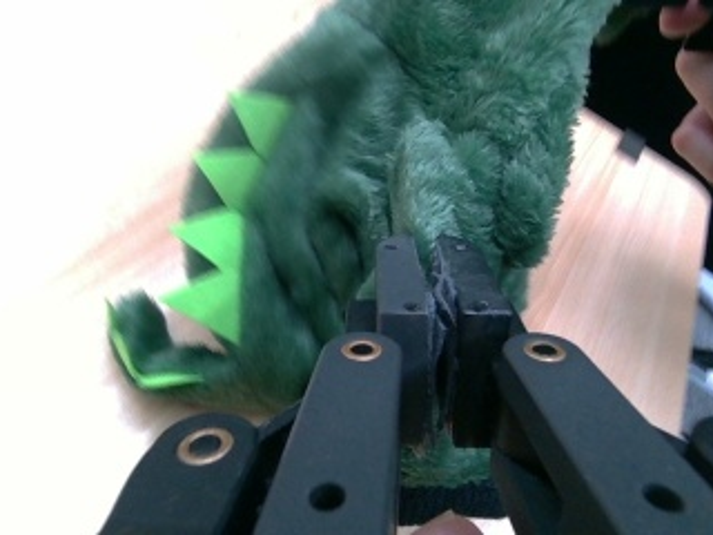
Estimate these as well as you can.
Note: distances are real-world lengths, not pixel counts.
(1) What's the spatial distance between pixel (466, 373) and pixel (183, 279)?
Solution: approx. 15.1cm
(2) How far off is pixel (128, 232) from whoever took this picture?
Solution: approx. 20.8cm
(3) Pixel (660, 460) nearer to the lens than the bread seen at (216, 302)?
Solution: not in frame
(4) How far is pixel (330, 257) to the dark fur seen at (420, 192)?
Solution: approx. 4.4cm
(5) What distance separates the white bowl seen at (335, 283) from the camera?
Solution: no white bowl in view
